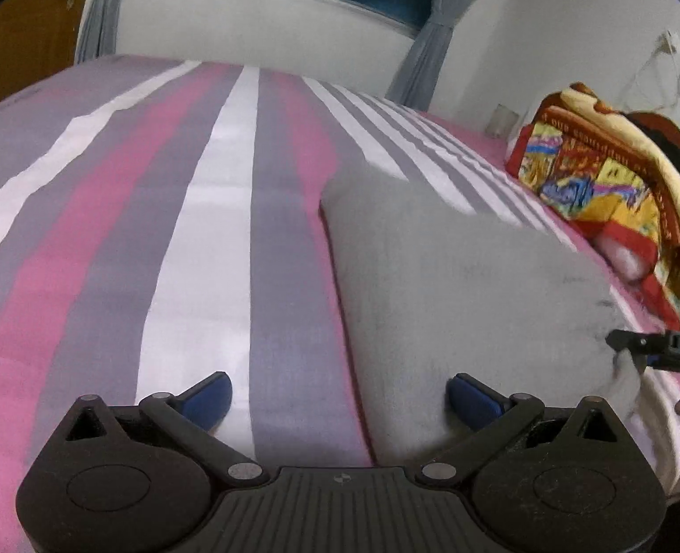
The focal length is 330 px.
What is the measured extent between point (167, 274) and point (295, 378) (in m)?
0.096

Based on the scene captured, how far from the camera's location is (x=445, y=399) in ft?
0.479

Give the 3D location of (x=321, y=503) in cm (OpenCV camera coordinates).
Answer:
(-0.3, 4.1, 5.0)

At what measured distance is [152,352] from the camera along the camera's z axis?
0.450ft

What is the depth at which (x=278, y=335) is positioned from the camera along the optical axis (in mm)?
170

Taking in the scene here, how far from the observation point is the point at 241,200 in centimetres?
26.3

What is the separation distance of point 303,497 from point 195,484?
2.2 cm

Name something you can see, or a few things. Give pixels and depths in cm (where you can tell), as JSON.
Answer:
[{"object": "pants", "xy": [466, 300]}, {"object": "blanket", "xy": [604, 167], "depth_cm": 60.9}, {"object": "bed", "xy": [210, 211], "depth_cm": 23.7}]

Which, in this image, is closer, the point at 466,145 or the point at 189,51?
the point at 466,145

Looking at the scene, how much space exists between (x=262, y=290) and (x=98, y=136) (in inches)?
12.38

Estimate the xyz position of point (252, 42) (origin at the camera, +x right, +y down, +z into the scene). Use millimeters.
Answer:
(-460, -1248, 1400)

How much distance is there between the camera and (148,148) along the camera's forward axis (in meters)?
0.298

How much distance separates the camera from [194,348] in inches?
5.80

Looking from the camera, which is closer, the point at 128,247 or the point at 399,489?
the point at 399,489

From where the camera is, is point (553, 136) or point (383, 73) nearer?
point (553, 136)

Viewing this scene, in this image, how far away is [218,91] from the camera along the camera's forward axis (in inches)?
22.33

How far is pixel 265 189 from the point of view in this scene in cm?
28.8

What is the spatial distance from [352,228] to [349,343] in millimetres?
84
